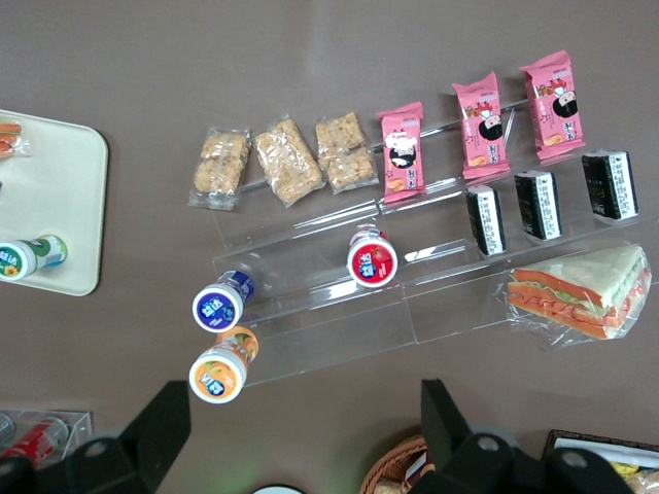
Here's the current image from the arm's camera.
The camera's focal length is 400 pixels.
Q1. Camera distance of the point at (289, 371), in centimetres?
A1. 64.1 centimetres

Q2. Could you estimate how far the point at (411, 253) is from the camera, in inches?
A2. 23.6 inches

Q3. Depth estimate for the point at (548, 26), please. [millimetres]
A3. 527 millimetres

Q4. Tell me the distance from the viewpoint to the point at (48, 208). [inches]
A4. 24.1 inches

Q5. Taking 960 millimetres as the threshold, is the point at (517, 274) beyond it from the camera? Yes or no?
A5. no

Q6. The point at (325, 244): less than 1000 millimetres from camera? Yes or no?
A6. yes

